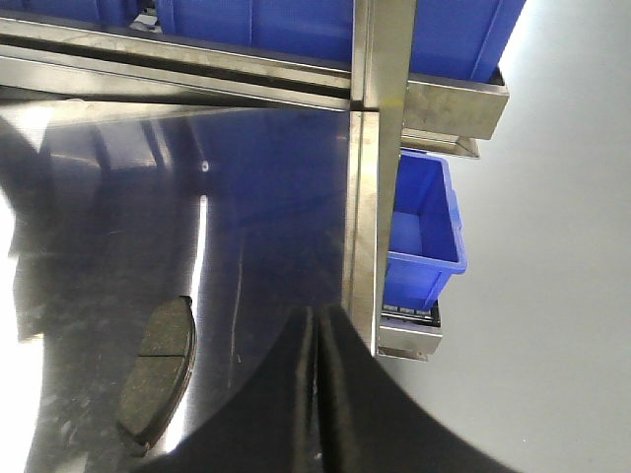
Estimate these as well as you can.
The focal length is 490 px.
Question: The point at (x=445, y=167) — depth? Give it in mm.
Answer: 1304 millimeters

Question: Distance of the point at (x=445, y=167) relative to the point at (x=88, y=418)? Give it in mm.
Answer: 1136 millimeters

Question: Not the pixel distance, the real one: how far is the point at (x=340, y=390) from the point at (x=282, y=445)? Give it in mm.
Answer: 19 millimeters

